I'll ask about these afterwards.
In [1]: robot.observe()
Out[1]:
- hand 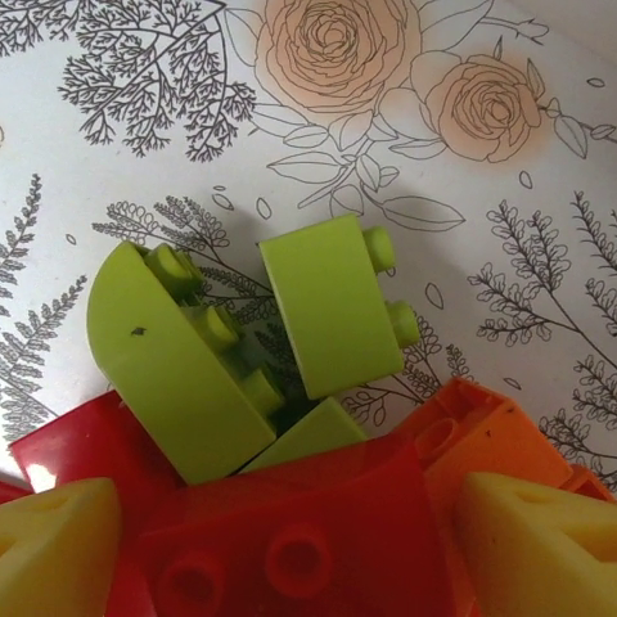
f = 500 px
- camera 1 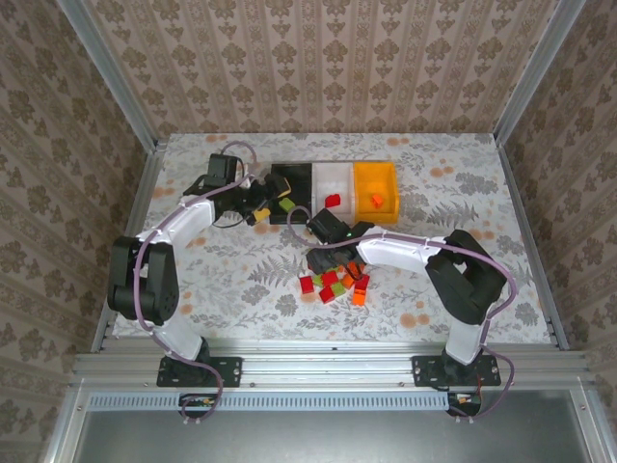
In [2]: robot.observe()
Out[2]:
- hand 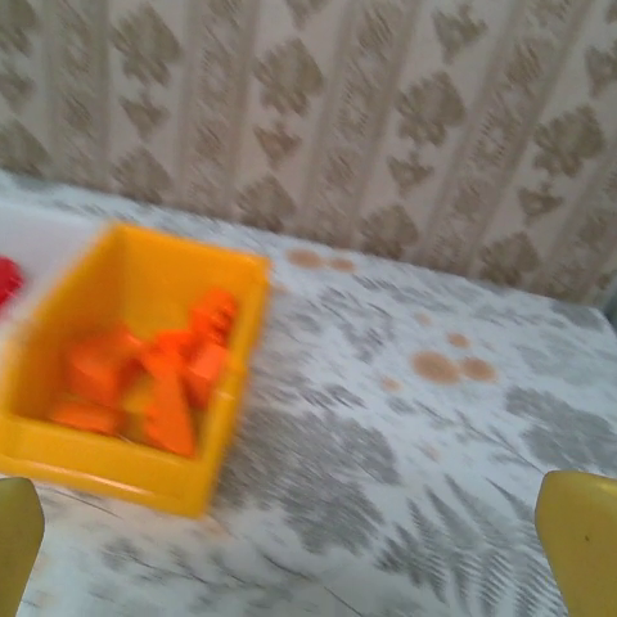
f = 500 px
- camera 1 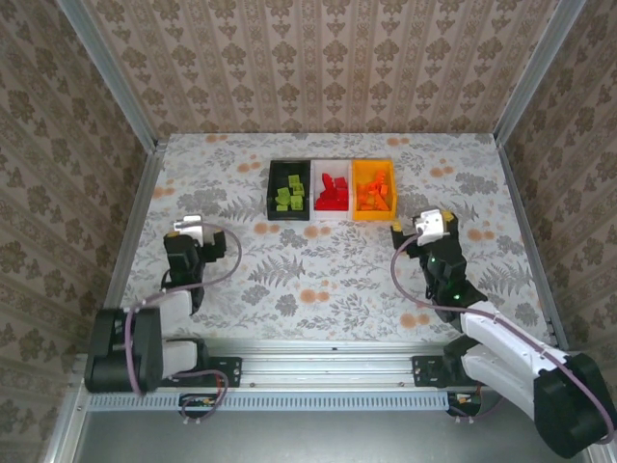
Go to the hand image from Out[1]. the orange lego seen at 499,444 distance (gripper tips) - 4.1 cm
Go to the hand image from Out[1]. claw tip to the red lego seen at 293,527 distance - 2.0 cm
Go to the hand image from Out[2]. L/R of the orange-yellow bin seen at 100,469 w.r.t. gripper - left
